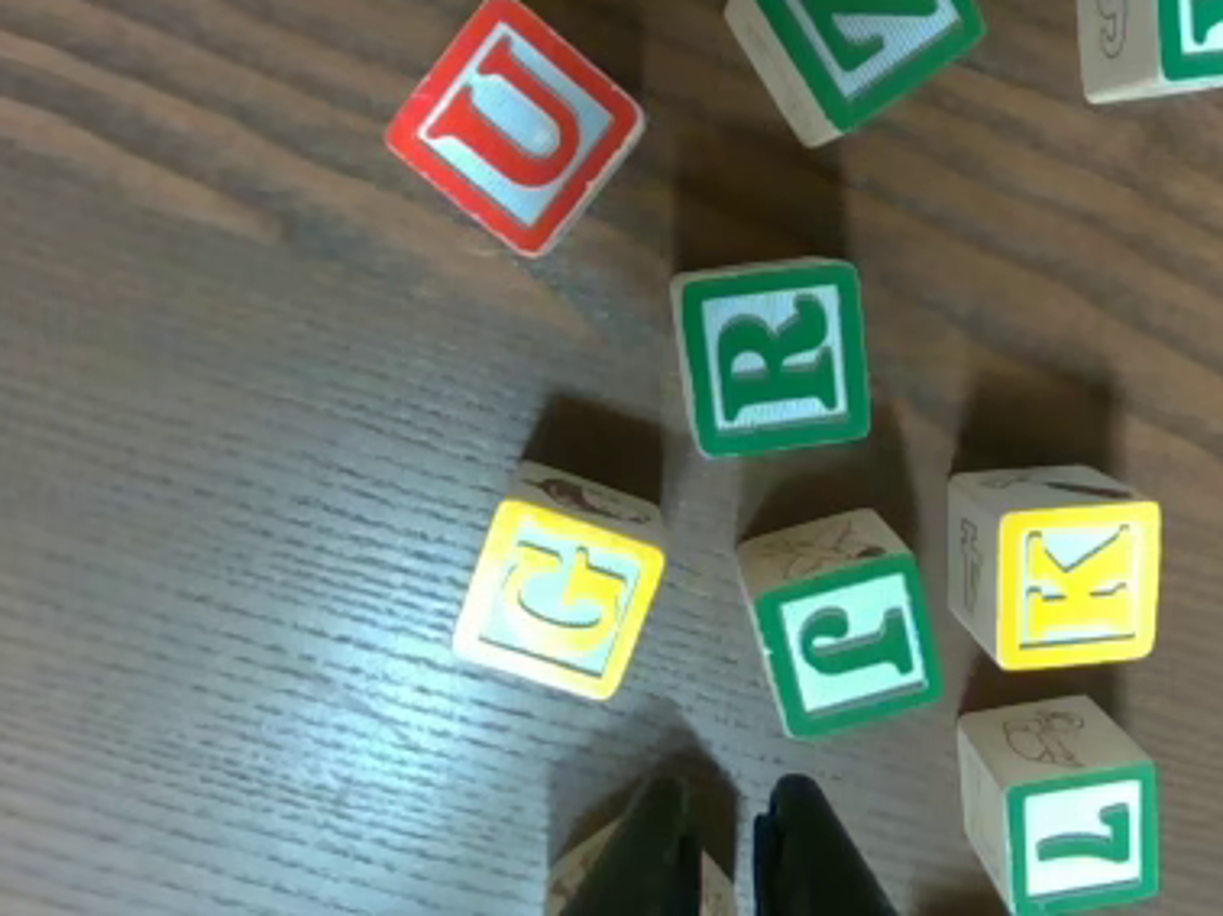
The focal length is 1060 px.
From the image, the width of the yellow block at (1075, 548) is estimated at 3.0 centimetres.
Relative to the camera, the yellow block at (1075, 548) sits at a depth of 18.7 centimetres.
